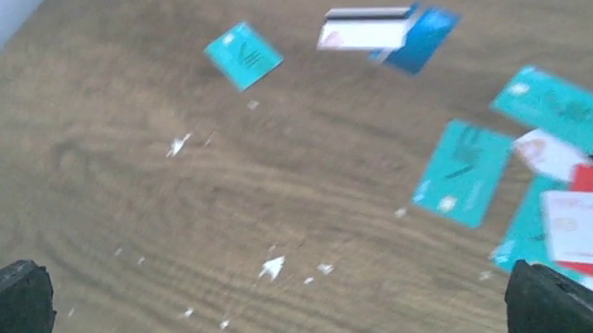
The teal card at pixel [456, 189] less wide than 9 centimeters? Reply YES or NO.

YES.

